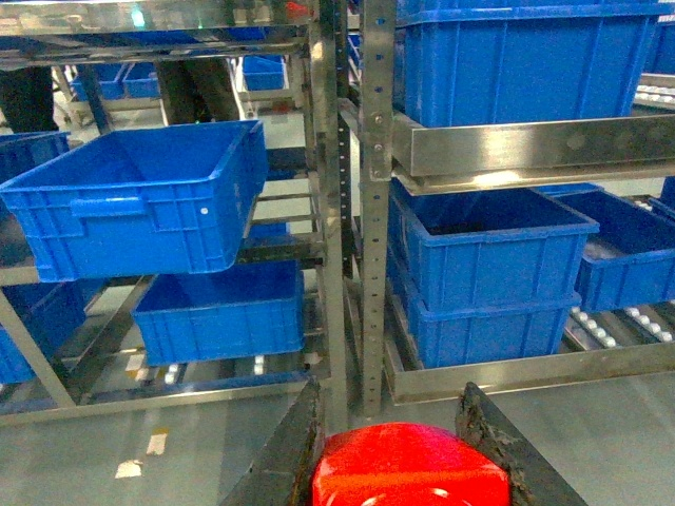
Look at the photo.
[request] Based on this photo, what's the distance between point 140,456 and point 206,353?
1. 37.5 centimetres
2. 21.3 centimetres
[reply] 1
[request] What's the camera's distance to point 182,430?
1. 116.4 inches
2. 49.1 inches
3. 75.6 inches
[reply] 2
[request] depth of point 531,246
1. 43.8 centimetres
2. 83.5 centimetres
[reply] 2
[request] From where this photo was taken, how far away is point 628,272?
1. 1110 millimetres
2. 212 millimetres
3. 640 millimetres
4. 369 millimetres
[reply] 1
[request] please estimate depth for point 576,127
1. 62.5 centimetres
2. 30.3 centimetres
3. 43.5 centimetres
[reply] 1
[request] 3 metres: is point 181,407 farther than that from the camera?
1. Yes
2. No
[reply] 2
